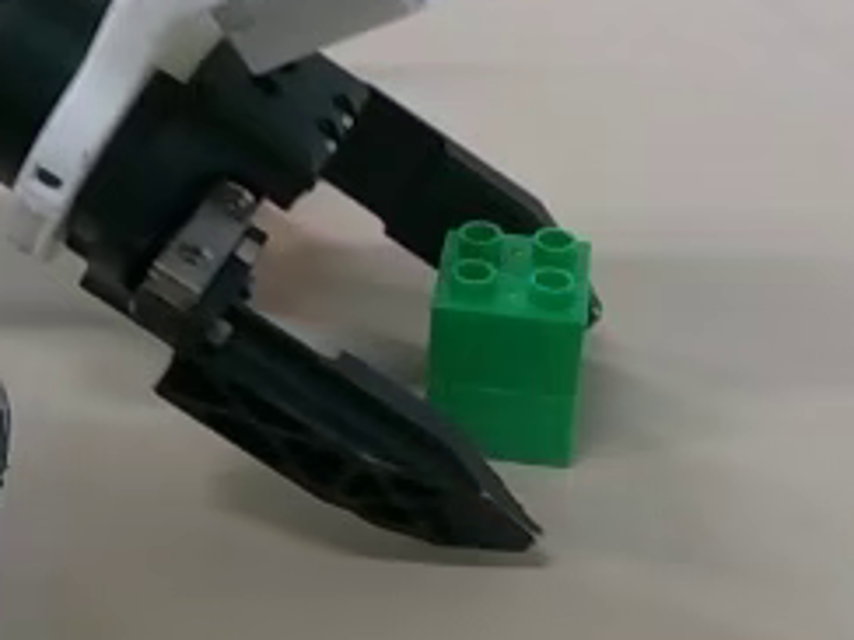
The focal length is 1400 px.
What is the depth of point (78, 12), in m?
0.255
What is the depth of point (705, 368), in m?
0.308
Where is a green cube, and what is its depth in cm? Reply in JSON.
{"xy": [512, 309], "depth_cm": 26.2}
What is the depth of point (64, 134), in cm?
23.4
